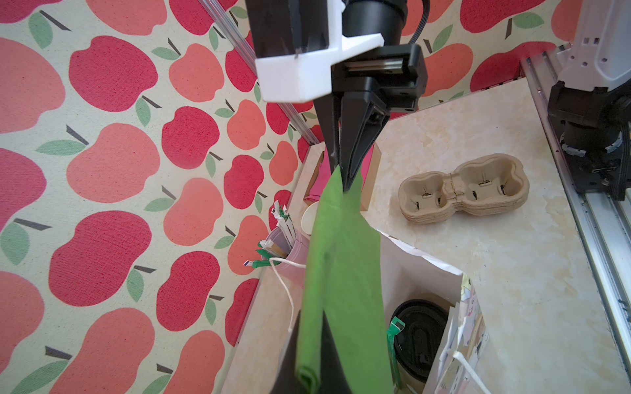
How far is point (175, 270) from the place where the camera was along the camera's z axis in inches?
22.49

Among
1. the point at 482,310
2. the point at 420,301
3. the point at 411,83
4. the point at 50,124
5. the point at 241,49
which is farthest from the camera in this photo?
the point at 241,49

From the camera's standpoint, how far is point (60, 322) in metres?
0.414

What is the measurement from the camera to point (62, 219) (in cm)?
43.5

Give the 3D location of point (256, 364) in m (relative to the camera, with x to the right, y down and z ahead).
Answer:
(-0.136, 0.408, 0.560)

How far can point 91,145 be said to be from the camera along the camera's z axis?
1.591 ft

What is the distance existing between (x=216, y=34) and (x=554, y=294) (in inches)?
40.53

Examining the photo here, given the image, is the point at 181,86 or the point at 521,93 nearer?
the point at 521,93

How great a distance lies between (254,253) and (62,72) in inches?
24.24

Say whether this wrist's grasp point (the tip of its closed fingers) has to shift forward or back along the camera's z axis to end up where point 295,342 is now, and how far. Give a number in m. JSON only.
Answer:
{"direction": "back", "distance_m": 0.022}

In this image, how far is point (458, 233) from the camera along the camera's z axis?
45.6cm

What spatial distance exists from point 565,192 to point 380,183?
1.177 feet

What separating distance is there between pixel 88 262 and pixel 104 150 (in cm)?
23.0

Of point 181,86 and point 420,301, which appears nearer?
point 420,301

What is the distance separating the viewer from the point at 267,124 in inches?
34.52

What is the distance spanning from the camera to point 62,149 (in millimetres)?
451

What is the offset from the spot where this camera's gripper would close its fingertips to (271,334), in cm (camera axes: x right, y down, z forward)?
(-10.3, 30.0, 48.9)

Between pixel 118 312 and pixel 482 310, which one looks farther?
pixel 118 312

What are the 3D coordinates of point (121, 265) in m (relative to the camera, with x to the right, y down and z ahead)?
(-0.421, 0.152, 0.492)

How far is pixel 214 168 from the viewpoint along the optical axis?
691 millimetres

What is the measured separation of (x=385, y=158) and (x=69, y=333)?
2.709ft

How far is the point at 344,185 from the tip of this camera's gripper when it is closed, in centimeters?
11.4

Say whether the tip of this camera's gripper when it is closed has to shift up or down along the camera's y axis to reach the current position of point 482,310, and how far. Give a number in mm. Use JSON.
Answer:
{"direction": "down", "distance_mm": 136}

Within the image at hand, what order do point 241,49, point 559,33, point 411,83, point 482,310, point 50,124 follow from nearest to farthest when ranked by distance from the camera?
point 411,83 < point 482,310 < point 50,124 < point 559,33 < point 241,49

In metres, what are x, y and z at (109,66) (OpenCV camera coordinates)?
(-0.481, -0.282, 0.528)

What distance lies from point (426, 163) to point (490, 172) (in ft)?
0.551

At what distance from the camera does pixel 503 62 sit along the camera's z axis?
0.614m
